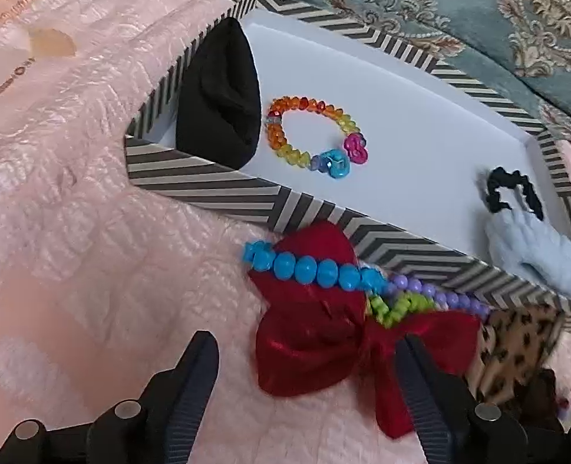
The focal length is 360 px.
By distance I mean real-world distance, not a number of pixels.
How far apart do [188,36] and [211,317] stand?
21.8 centimetres

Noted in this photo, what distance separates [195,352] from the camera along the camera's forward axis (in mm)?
99

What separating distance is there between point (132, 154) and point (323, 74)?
184 mm

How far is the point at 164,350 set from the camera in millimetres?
142

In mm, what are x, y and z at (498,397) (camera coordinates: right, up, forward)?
(100, -77, 137)

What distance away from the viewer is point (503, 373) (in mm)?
140

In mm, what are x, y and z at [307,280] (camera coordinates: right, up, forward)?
(9, -20, 150)

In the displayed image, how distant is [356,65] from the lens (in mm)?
305

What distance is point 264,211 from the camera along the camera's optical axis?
6.81 inches

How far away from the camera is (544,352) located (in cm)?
12.9

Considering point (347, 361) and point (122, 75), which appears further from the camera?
point (122, 75)

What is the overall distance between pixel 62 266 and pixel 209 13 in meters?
0.258

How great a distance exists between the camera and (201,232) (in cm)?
17.9

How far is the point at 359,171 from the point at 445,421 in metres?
0.181

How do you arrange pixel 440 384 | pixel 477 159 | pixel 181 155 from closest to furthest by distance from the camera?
1. pixel 440 384
2. pixel 181 155
3. pixel 477 159

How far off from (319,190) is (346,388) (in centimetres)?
11.2

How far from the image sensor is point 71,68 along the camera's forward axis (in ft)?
0.745

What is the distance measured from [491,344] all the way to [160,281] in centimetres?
16.0

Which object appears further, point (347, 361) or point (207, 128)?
point (207, 128)

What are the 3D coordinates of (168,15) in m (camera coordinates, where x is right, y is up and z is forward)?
(-0.107, 0.196, 0.274)

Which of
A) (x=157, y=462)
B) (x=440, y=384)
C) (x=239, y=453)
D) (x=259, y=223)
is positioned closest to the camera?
(x=157, y=462)

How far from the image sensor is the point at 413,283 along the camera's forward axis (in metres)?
0.190

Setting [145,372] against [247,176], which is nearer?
[145,372]
